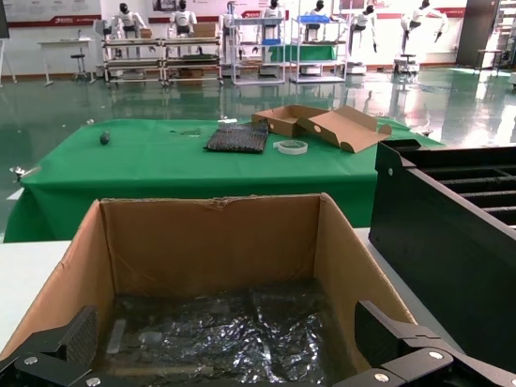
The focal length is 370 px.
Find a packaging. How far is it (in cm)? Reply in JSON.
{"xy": [235, 335], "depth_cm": 35.5}
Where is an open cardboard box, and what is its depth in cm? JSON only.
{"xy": [328, 124], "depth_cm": 115.7}
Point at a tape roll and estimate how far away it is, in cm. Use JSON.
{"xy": [291, 147], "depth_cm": 109.9}
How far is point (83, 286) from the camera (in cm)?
33.2
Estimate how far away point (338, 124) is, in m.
1.18
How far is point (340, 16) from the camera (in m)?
6.99
